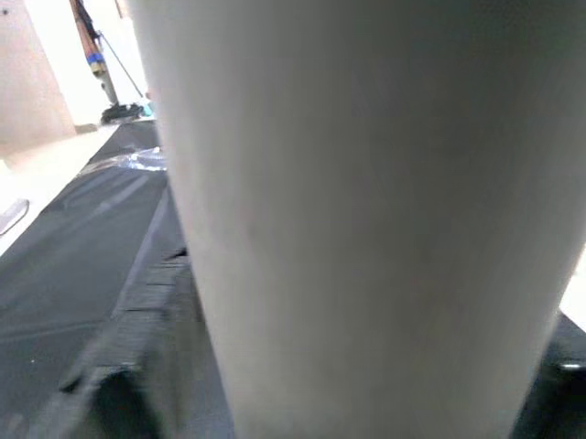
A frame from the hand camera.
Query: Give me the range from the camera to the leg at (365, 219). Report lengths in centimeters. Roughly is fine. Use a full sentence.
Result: The camera is separated from the leg at (365, 219) by 5 cm.
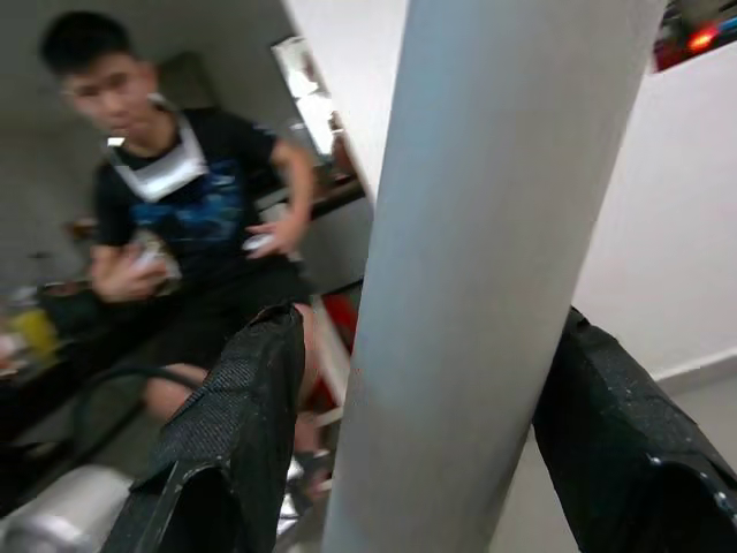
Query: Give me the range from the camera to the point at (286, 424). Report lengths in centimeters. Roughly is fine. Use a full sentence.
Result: The camera is separated from the point at (286, 424) by 9 cm.
